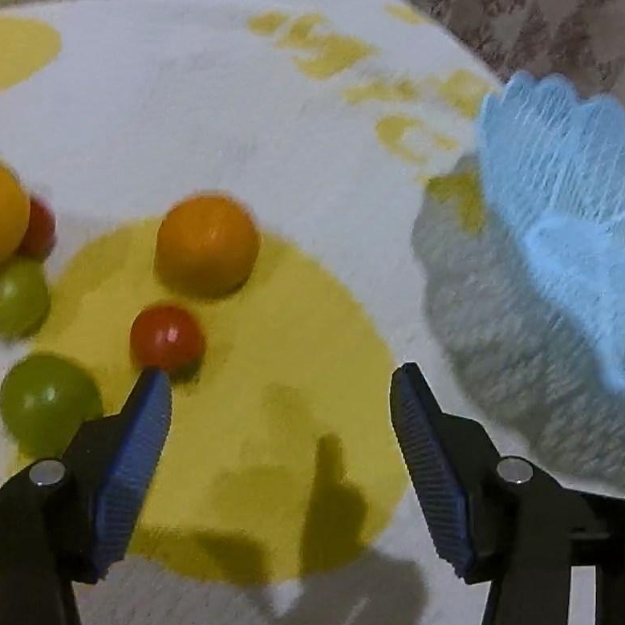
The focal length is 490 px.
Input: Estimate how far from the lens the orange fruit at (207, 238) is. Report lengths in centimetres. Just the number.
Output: 17.9
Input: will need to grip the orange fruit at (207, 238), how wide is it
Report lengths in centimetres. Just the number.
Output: 3.9
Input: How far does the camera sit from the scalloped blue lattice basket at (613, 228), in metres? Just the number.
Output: 0.253
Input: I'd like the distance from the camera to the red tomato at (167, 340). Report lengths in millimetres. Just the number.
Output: 161
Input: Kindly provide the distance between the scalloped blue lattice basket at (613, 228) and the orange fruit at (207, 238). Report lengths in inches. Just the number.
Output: 9.6
